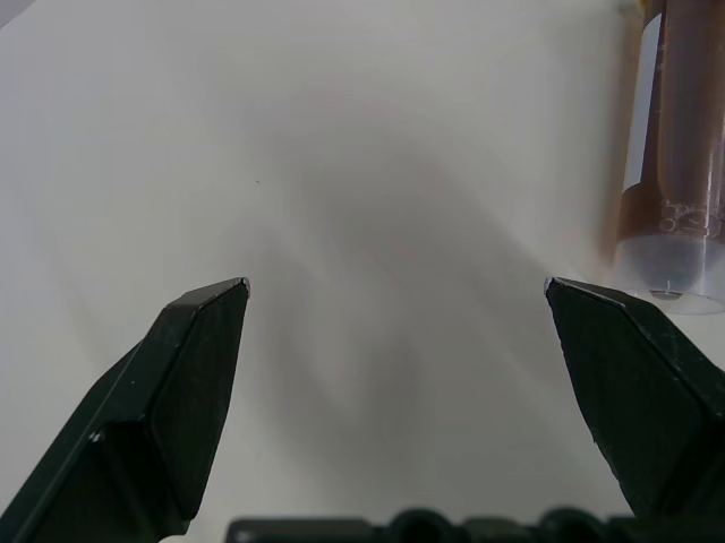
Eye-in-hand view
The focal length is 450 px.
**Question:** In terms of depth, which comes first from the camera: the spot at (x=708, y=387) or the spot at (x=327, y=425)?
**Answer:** spot at (x=708, y=387)

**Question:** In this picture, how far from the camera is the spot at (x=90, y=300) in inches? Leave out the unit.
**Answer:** 6.8

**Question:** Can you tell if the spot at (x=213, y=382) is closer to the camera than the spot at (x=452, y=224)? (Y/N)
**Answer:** Y

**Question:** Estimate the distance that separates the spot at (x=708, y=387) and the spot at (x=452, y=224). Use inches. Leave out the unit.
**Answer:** 3.9

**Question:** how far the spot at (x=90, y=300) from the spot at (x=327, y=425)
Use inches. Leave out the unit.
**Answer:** 4.3

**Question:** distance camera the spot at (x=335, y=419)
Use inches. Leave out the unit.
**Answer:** 5.4

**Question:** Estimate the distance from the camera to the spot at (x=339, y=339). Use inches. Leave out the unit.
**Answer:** 5.8

